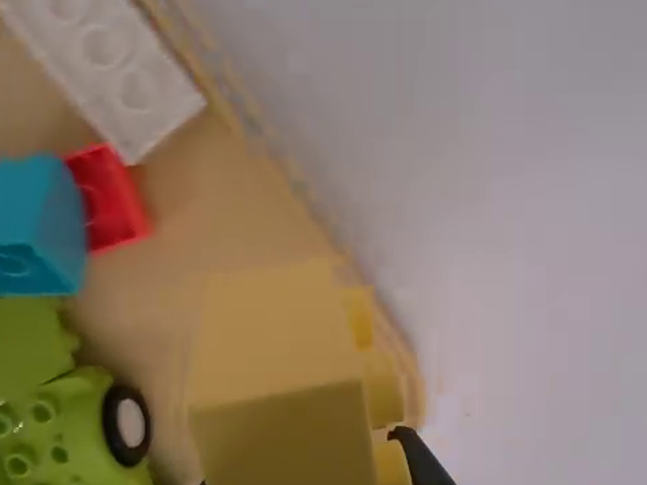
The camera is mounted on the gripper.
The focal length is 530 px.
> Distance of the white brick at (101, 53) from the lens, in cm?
Around 15.8 centimetres.
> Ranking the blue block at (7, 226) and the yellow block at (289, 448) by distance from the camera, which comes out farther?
The blue block.
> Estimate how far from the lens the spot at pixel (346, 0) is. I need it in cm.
Around 16.9 centimetres.
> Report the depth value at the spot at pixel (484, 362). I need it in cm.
Around 18.9 centimetres.
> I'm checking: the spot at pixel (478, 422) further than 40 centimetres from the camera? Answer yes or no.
No.
